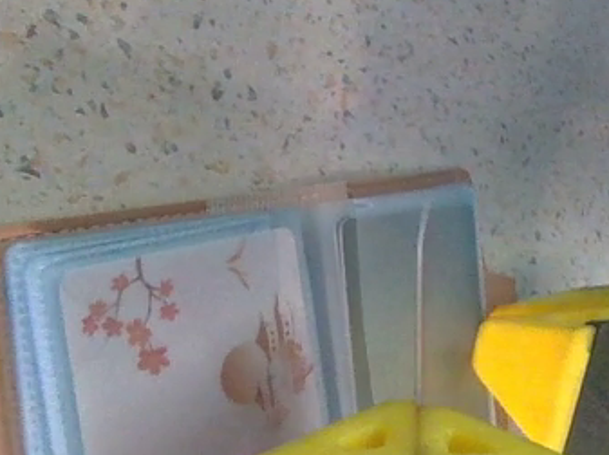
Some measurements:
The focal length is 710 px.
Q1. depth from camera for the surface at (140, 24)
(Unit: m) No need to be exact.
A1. The camera is 0.15 m from the surface at (140, 24).

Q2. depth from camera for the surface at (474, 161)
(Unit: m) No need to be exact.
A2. The camera is 0.23 m from the surface at (474, 161).

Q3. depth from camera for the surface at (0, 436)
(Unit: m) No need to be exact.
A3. The camera is 0.13 m from the surface at (0, 436).

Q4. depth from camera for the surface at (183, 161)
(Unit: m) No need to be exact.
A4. The camera is 0.16 m from the surface at (183, 161).

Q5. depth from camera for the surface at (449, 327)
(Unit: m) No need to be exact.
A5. The camera is 0.20 m from the surface at (449, 327).

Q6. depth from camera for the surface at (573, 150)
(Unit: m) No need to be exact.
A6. The camera is 0.28 m from the surface at (573, 150).

